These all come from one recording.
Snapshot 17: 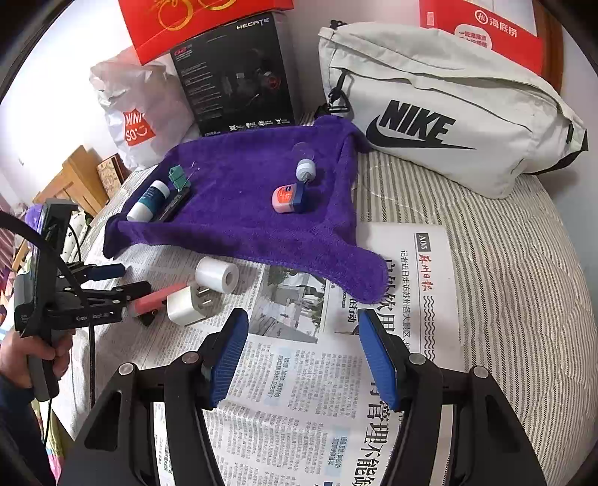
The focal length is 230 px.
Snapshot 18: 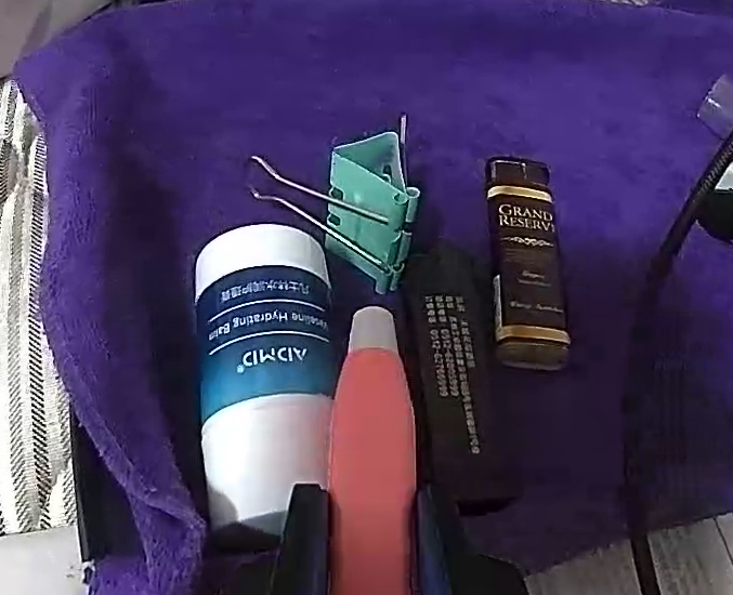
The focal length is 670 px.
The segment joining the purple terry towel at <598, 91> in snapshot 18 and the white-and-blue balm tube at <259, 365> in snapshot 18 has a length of 21.1cm.
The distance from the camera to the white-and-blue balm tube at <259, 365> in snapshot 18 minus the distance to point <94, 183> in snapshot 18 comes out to -3.5cm.
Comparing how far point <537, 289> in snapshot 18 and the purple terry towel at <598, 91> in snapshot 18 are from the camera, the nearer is point <537, 289> in snapshot 18.
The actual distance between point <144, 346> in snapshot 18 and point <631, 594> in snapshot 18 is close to 14.7cm.
